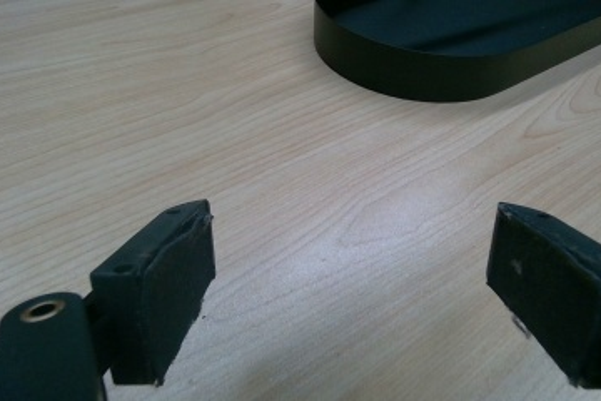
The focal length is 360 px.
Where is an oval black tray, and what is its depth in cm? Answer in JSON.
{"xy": [464, 71], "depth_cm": 20.5}
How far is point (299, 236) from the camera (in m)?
0.16
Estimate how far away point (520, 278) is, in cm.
8.3
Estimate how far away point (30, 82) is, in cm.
22.3
